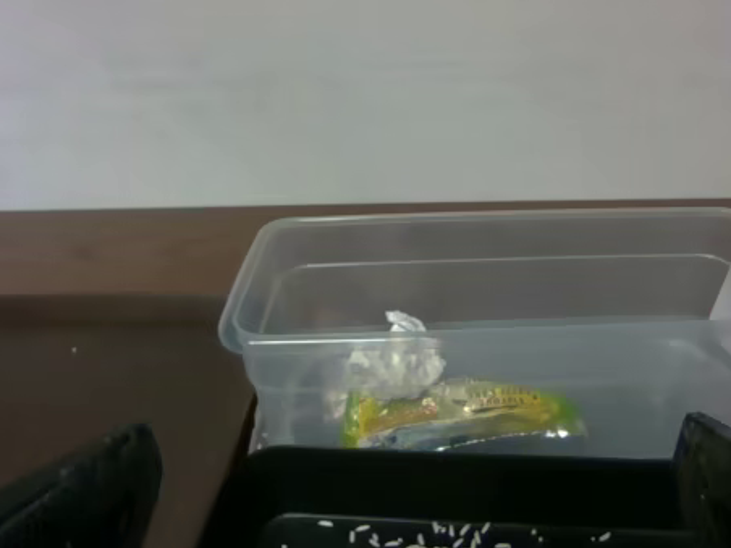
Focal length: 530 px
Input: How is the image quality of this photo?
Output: Somewhat soft and dim
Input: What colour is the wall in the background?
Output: Pale grey or off-white
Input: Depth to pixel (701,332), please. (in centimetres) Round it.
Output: Approximately 23cm.
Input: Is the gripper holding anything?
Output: No, nothing can be seen held between the gripper's fingers.
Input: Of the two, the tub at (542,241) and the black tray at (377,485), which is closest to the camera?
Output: The black tray.
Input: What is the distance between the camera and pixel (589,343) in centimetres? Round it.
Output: Approximately 24cm.
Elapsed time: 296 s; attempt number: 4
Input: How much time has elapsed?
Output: The elapsed time is 296 s.
